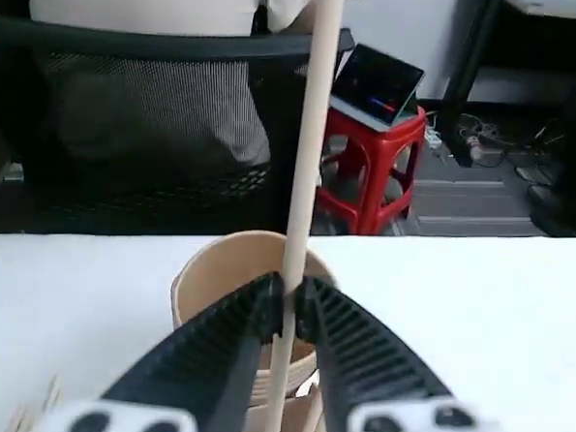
[request] Looking at this photo, what's the depth of point (396, 44)?
A. 1304 cm B. 369 cm C. 694 cm D. 197 cm
[reply] D
[request] Calculate the distance from point (538, 349) to point (396, 44).
A. 388 cm B. 182 cm
[reply] B
[request] How far back from the lens is point (438, 109)?
A. 210 cm B. 72 cm C. 123 cm
[reply] A
[request] How far away does point (431, 66) sit from the point where this was shot?
A. 416 cm B. 849 cm C. 100 cm D. 204 cm
[reply] D
[request] Going by depth from the camera, is point (369, 34) the nearer one relative to point (381, 345)?
A. Yes B. No
[reply] B
